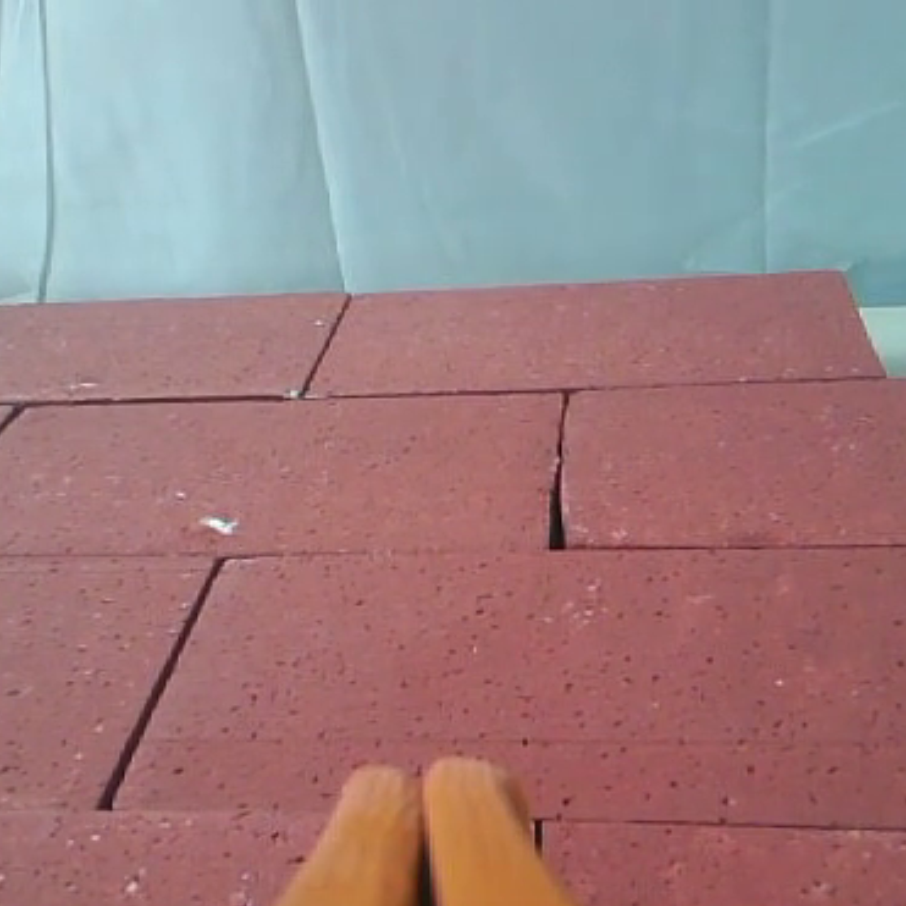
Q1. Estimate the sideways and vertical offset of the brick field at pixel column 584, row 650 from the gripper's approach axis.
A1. 0.047 metres to the right; 0.080 metres down

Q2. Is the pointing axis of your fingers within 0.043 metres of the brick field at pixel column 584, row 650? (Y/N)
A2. N

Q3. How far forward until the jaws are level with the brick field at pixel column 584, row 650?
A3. 0.212 metres

